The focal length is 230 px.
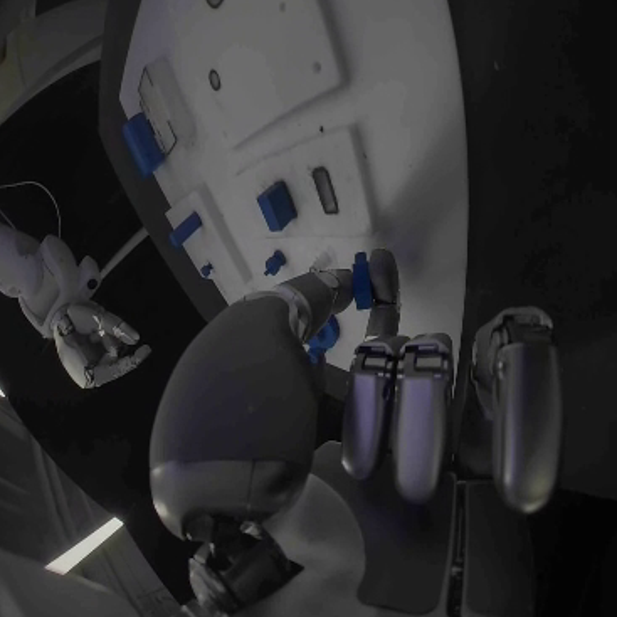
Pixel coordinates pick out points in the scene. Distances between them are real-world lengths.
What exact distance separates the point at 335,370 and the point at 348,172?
244 mm

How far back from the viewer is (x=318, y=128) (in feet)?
0.380

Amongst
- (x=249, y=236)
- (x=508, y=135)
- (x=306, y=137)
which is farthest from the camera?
(x=249, y=236)

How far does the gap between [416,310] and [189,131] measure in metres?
0.225

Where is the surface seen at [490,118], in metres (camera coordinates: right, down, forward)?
(0.072, -0.064, 0.062)

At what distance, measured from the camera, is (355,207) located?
0.407 ft

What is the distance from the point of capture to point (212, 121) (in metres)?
0.158

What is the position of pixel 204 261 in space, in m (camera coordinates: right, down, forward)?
(-0.154, -0.055, 0.320)

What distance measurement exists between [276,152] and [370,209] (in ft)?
0.232

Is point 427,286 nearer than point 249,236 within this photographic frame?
Yes

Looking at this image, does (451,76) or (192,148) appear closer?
(451,76)

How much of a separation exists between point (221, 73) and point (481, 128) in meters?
0.151

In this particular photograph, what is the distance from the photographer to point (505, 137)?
62 mm

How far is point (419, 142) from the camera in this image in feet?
0.289

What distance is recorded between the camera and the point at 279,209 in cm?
14.8

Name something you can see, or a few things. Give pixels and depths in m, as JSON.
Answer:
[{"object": "board", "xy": [350, 61], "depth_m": 0.082}]

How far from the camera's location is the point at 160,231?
45.0 cm

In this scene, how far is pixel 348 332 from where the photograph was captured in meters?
0.227
